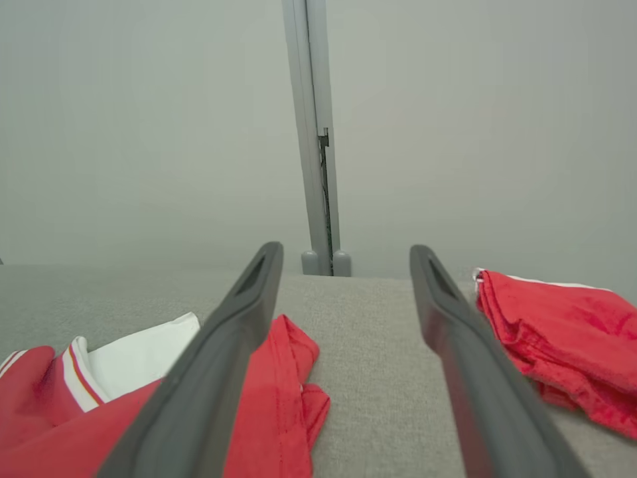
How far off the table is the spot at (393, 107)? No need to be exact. 18 cm
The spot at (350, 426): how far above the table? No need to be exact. 0 cm
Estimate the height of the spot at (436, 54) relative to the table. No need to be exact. 25 cm
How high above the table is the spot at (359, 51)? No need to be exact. 26 cm
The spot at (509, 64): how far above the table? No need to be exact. 23 cm
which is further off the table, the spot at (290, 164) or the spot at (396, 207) the spot at (290, 164)
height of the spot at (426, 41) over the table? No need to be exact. 27 cm
